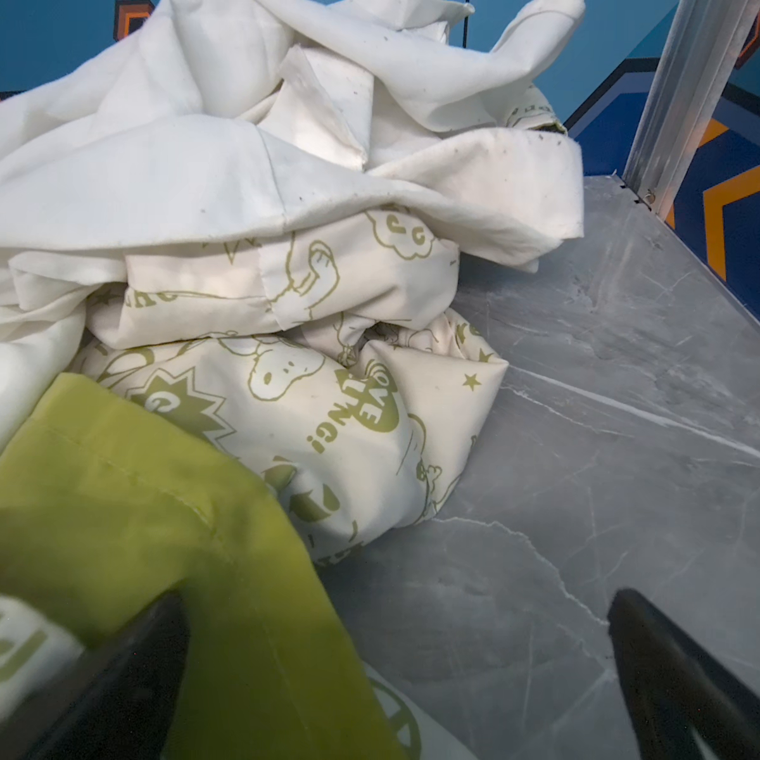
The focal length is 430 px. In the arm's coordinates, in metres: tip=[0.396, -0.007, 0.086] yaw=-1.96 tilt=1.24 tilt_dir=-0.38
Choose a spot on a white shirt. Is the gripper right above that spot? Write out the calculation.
White shirt: at (133, 165)
Spot straight below the gripper: (399, 685)
Gap right in the image ≈ -0.082 m
Gap up in the image ≈ 0.110 m
Image right, in the arm's axes = (cos(yaw), sin(yaw)) = (cos(-1.96), sin(-1.96)) = (-0.379, -0.925)
Image up, in the arm's axes = (-sin(yaw), cos(yaw)) = (0.925, -0.379)
Move = gap right × image right + gap up × image up = -0.082 × (-0.379, -0.925) + 0.110 × (0.925, -0.379) = (0.133, 0.034) m
New position = tip + move = (0.396, -0.007) + (0.133, 0.034) = (0.529, 0.027) m
Distance to move = √(0.133² + 0.034²) = 0.137 m
Lined up (within 0.02 m)? 0.137 ≥ 0.02, so no
